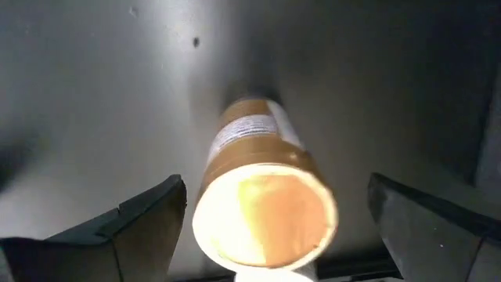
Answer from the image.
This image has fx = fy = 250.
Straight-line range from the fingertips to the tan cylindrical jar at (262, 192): 10 millimeters.
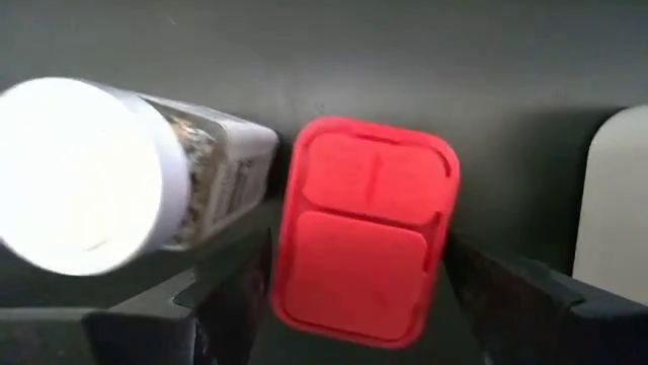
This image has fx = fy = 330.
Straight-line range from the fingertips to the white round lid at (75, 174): 81 millimeters.
